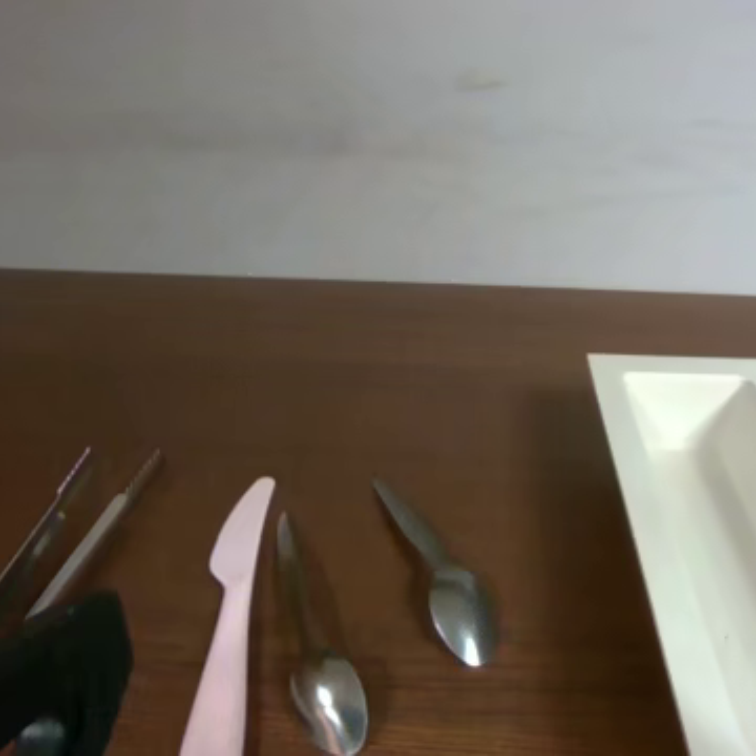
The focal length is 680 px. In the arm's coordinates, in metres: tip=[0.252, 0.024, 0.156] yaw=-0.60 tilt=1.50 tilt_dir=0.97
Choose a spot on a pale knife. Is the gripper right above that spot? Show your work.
Pale knife: at (236, 610)
Going straight down, the gripper lands: below the picture
Offset right in the picture ≈ -0.095 m
Offset up in the picture ≈ 0.144 m
Picture right, in the arm's axes = (cos(yaw), sin(yaw)) = (cos(-0.60), sin(-0.60)) = (0.825, -0.565)
Picture up, in the arm's axes = (-sin(yaw), cos(yaw)) = (0.565, 0.825)
Move = offset right × picture right + offset up × picture up = -0.095 × (0.825, -0.565) + 0.144 × (0.565, 0.825) = (0.003, 0.172) m
Target = tip + move = (0.252, 0.024) + (0.003, 0.172) = (0.255, 0.196) m
Length of the move = √(0.003² + 0.172²) = 0.172 m
Lined up (within 0.02 m)? 0.172 ≥ 0.02, so no
